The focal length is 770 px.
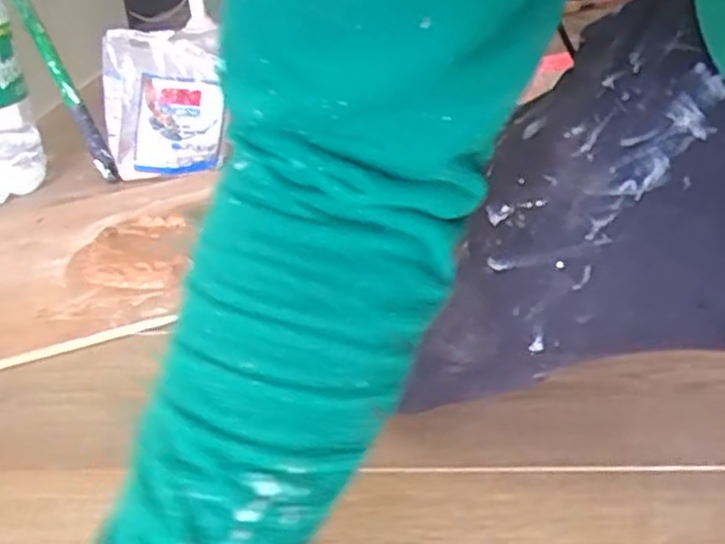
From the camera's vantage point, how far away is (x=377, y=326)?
0.966 ft

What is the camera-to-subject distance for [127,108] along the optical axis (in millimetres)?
1141

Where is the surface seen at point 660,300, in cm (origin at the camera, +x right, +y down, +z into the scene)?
(18.0, 1.7, 47.4)

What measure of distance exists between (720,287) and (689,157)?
8.4cm

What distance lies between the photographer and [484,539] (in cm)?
52.6

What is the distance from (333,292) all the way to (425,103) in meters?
0.08

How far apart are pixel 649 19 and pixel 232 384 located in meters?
0.39

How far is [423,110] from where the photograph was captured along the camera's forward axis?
26.5cm

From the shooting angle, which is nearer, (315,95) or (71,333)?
(315,95)

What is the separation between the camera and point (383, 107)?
260 millimetres

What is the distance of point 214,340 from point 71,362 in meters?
0.53

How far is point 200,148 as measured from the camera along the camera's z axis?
117.9 centimetres

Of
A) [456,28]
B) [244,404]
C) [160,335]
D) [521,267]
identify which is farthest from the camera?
[160,335]

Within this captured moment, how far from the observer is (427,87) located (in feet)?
0.84

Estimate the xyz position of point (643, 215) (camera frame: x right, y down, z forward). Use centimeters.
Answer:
(17.4, -3.5, 48.2)

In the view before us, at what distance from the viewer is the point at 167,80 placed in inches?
44.33

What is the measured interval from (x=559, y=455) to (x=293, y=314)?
0.38m

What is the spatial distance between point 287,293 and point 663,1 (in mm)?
374

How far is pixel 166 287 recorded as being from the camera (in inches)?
33.15

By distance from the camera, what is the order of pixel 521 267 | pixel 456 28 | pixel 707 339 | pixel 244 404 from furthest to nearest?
1. pixel 521 267
2. pixel 707 339
3. pixel 244 404
4. pixel 456 28

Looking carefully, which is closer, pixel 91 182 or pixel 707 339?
pixel 707 339

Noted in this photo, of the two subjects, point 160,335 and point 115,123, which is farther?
point 115,123

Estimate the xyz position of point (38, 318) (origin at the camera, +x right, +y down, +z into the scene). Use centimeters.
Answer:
(-34.9, 5.0, 81.2)
